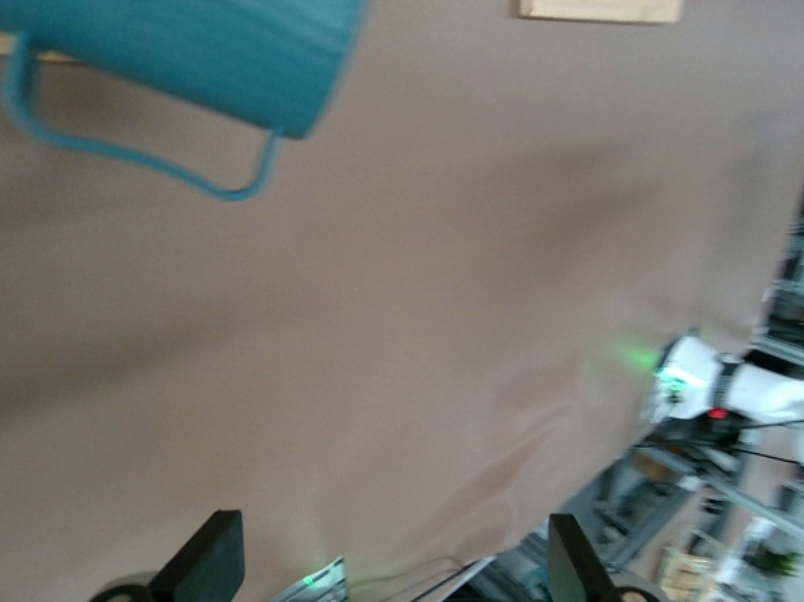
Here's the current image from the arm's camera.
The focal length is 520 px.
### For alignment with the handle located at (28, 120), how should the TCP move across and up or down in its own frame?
0.231 m to the left / 0.172 m up.

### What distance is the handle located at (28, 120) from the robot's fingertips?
0.329 m.

